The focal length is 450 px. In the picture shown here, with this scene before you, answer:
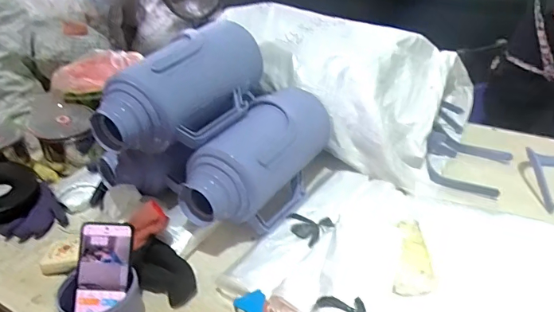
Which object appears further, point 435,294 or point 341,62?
point 341,62

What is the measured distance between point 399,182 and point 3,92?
2.067 meters

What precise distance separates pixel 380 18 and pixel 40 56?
1943 millimetres

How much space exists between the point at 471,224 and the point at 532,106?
2.475ft

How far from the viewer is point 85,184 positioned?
0.943 metres

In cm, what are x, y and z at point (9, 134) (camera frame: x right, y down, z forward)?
(-55.4, -4.4, 92.6)

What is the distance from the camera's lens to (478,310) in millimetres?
631

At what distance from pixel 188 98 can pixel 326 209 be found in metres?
0.324

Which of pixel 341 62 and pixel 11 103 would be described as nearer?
pixel 341 62

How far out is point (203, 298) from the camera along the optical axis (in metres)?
0.701

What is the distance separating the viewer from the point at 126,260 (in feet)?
2.144

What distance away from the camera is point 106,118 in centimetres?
69.3

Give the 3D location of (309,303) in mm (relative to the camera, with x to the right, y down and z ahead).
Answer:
(47, 214, 645)

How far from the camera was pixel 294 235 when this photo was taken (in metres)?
0.770

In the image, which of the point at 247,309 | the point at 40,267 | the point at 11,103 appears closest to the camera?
the point at 247,309

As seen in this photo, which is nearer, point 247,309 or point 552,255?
point 247,309

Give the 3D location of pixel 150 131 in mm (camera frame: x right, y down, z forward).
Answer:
(-210, -40, 737)

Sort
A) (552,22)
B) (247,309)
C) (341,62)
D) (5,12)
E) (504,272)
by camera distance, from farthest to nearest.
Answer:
(5,12) > (552,22) > (341,62) > (504,272) > (247,309)

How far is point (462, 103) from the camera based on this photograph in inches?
48.44

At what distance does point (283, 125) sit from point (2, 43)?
1.734 metres

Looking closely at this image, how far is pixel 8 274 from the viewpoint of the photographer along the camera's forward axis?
74.7cm

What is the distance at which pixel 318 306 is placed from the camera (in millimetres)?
631

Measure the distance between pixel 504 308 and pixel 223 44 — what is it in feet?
2.155
